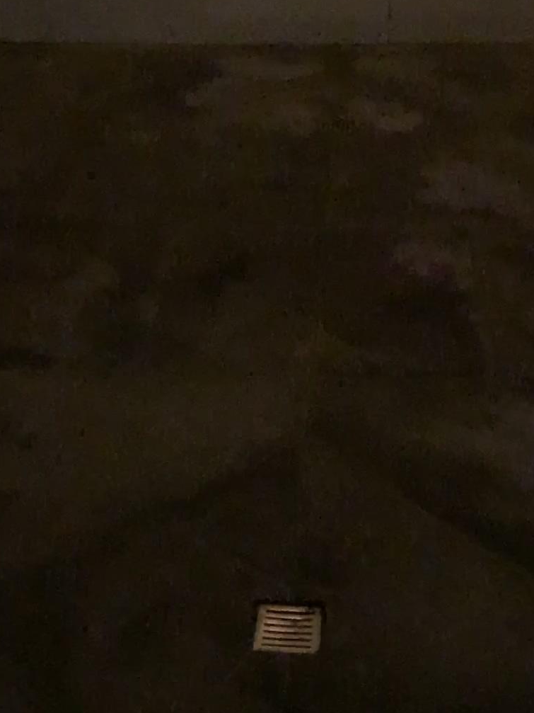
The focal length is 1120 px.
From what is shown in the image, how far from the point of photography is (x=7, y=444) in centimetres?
295

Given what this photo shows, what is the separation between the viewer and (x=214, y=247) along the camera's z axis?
154 inches

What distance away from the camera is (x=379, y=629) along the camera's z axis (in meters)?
2.32

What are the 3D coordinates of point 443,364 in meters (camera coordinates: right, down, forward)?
(0.51, 0.02, 3.22)

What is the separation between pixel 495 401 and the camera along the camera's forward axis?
304cm

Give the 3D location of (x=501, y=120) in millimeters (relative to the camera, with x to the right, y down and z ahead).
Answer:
(1012, -1017, 4883)

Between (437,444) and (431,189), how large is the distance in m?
1.64

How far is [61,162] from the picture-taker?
4.61m

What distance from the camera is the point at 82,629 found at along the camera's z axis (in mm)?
2354

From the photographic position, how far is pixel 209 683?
2210 mm

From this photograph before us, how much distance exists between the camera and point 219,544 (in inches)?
101

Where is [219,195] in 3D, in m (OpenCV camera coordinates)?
(-0.18, -0.61, 4.29)

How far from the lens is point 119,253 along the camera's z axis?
12.8 ft
